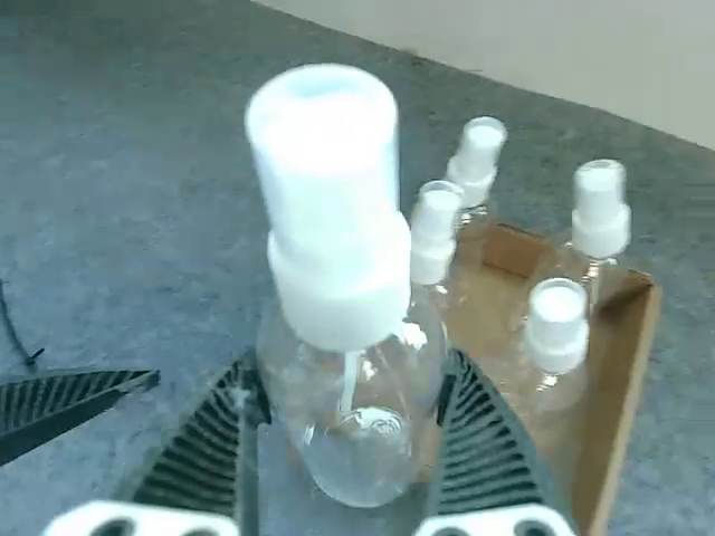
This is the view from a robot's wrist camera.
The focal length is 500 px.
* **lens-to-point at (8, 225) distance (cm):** 37
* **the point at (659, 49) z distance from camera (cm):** 35
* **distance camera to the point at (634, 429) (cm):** 29
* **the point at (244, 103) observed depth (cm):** 43
